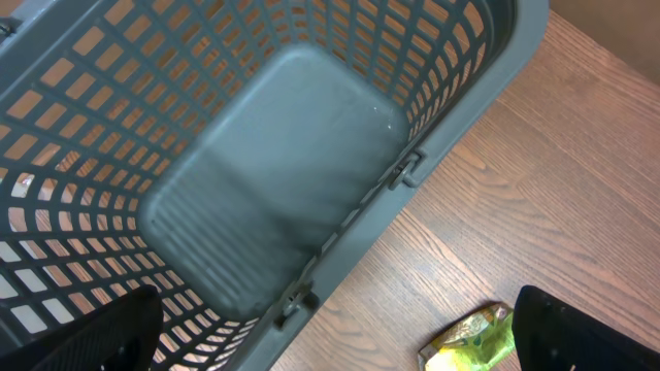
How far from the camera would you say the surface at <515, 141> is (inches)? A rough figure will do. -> Roughly 19 in from the viewpoint.
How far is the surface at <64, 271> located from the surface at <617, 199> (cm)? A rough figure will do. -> It comes to 65 cm.
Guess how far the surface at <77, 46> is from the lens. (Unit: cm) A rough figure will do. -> Roughly 29 cm.
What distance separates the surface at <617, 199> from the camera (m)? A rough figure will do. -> Looks like 0.45 m.
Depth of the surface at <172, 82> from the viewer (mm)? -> 371 mm.
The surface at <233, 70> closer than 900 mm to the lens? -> Yes
